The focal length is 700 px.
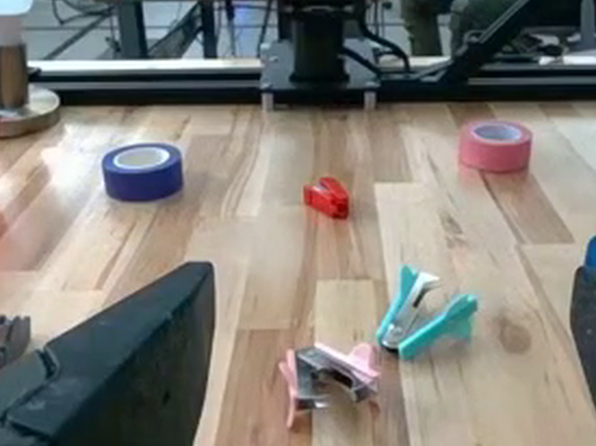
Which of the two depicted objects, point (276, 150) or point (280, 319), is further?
point (276, 150)

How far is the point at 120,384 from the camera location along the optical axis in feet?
0.24

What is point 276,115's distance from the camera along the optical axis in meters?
0.72

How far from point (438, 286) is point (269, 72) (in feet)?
1.34

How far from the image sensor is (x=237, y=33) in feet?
9.13

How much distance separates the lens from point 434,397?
34.6cm

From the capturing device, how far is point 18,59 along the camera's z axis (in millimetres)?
682

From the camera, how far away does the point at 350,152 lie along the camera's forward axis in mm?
623

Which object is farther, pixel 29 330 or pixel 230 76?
pixel 230 76

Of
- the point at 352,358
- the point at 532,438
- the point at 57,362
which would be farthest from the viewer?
the point at 352,358

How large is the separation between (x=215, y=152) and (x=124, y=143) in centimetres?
9.2

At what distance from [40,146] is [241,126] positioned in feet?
0.61

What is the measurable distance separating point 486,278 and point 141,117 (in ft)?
1.38

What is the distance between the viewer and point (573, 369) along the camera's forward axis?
359 millimetres

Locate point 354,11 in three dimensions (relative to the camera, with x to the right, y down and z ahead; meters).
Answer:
(0.058, -0.217, 0.711)

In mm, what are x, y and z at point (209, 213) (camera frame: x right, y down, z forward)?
(-65, -8, 528)

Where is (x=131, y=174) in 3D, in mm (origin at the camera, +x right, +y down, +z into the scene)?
(-126, -38, 541)

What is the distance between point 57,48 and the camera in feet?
10.64

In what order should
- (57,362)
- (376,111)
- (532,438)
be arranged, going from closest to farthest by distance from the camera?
(57,362), (532,438), (376,111)

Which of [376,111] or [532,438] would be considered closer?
[532,438]

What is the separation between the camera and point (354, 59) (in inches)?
30.04

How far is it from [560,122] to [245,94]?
0.33 m

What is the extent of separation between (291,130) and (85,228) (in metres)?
0.24
